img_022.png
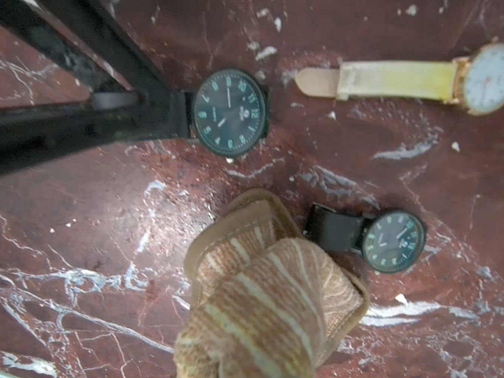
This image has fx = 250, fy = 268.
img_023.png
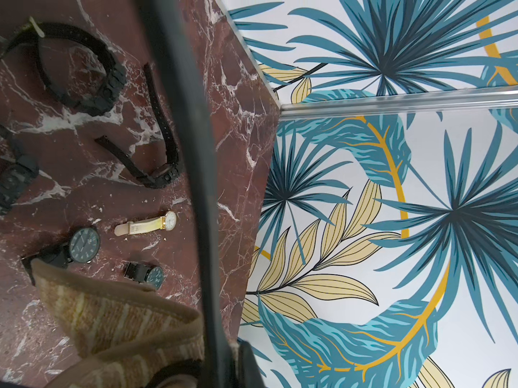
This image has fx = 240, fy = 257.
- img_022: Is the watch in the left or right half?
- Right
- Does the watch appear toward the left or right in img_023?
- Left
